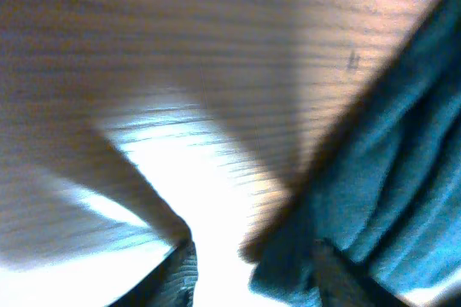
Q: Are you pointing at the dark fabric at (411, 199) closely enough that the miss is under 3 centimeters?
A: No
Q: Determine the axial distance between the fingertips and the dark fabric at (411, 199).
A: Around 2.8 centimeters to go.
